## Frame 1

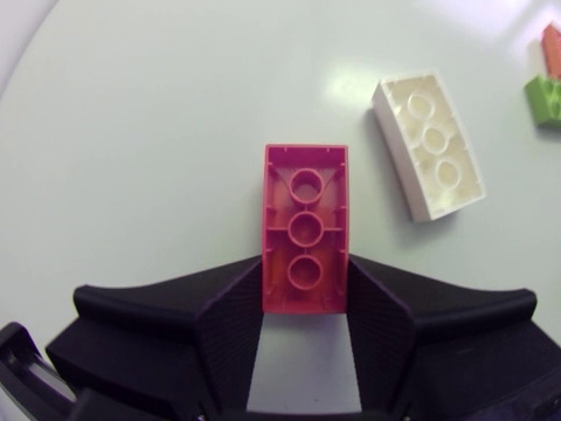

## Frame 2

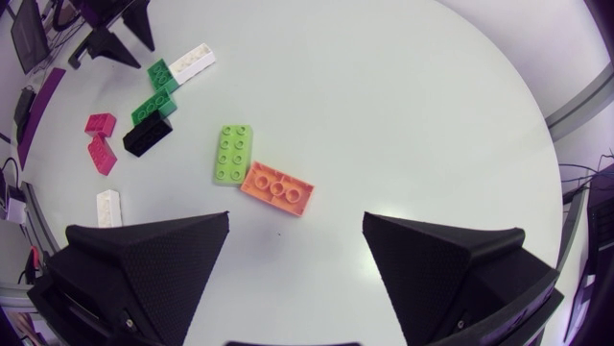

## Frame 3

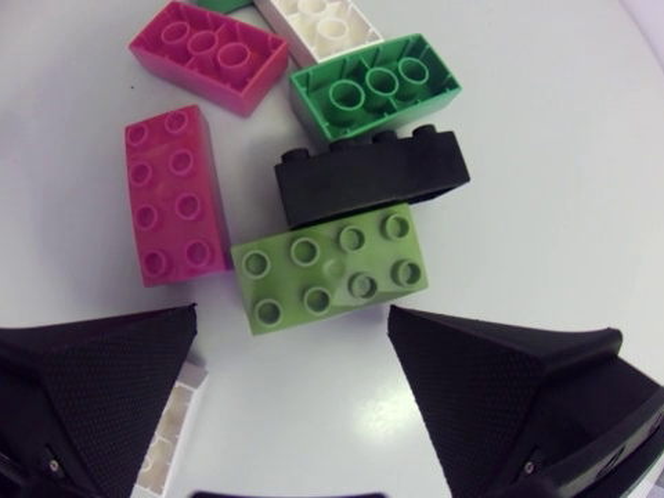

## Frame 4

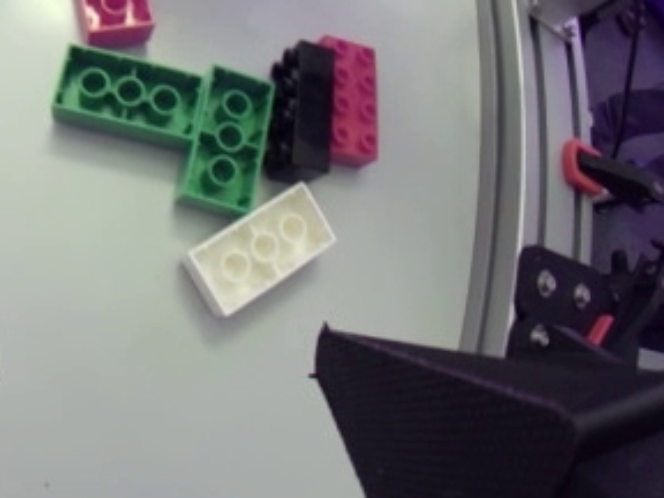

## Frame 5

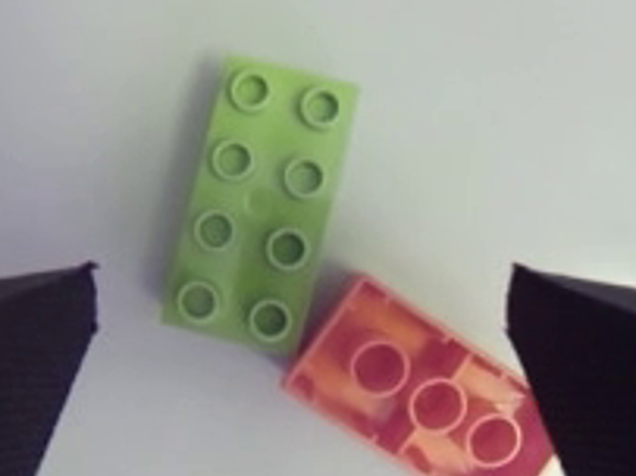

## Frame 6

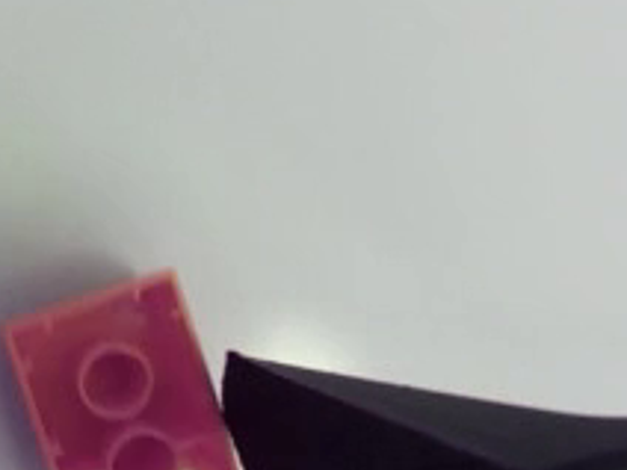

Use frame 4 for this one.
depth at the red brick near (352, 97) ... 26 cm
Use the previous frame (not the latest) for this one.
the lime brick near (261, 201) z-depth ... 16 cm
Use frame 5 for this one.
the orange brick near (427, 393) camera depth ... 16 cm
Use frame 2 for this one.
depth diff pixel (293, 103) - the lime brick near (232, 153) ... 4 cm
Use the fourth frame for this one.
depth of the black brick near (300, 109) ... 23 cm
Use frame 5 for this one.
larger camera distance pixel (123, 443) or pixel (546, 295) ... pixel (123, 443)
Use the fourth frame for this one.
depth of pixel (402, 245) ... 29 cm
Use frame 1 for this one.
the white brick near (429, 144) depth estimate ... 10 cm
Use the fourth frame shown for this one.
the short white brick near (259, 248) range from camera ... 23 cm
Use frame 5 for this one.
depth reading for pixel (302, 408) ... 17 cm
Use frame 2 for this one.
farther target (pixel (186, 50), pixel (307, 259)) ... pixel (186, 50)
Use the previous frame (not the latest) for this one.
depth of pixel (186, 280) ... 16 cm
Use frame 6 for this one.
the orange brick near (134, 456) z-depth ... 11 cm
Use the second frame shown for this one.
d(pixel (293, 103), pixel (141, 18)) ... 25 cm
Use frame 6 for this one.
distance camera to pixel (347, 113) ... 16 cm
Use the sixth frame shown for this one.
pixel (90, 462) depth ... 11 cm
